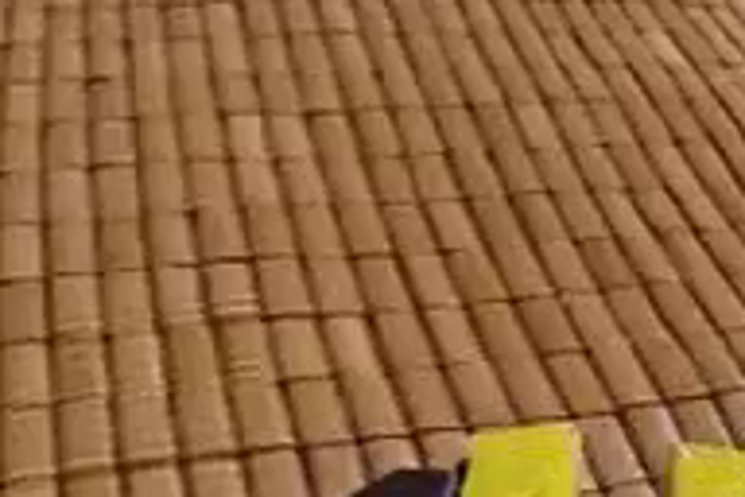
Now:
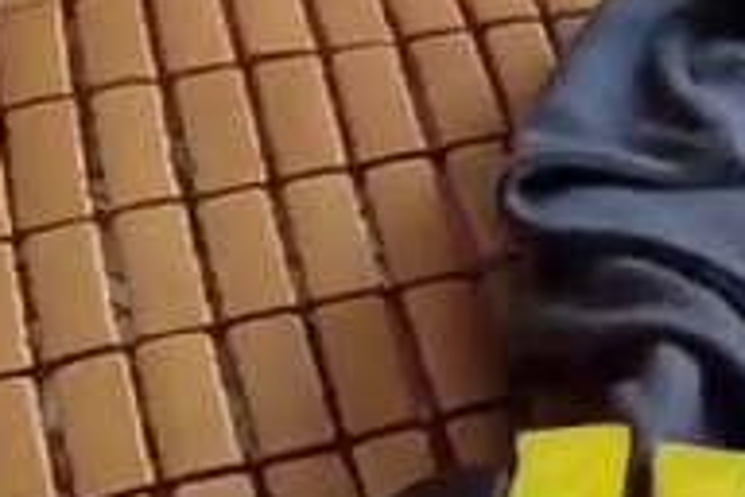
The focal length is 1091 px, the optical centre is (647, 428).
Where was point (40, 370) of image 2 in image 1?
out of view
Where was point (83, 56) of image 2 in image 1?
out of view
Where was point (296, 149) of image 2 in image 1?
out of view
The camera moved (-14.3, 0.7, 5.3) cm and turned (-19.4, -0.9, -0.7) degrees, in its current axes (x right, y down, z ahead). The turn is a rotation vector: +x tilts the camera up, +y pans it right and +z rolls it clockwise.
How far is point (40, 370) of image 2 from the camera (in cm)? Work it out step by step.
Same point in image 1: out of view, so can't triangulate
Depth ≈ 25.7 cm
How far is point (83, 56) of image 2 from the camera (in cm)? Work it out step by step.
Same point in image 1: out of view, so can't triangulate
Depth ≈ 28.7 cm
